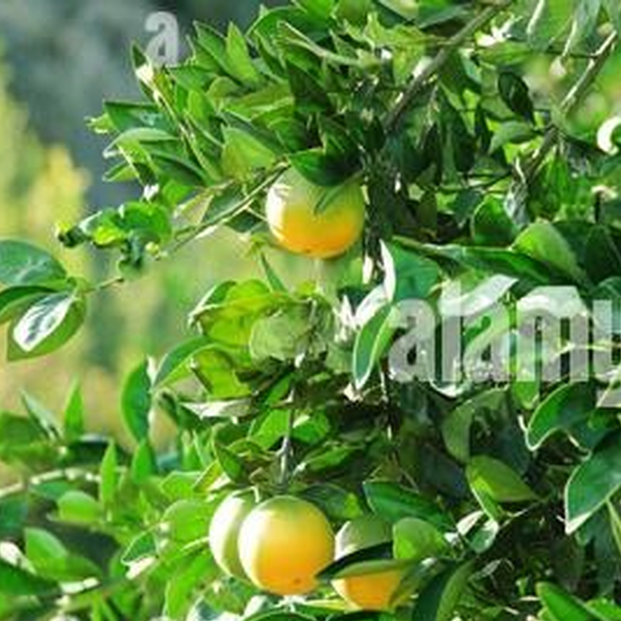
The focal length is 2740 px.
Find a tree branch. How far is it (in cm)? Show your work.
Pixel: (570, 105)
Endpoints: (524, 182), (615, 33)
Size in the image = √((615 − 524)² + (182 − 33)²) = 175 px
Physical size ≈ 14.8 cm
Distance from the camera = focal length × physical size / size in the image = 2740 × 14.8 / 175 = 231.7 cm
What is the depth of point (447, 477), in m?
2.12
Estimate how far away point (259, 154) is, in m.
2.12
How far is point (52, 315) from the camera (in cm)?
212.3
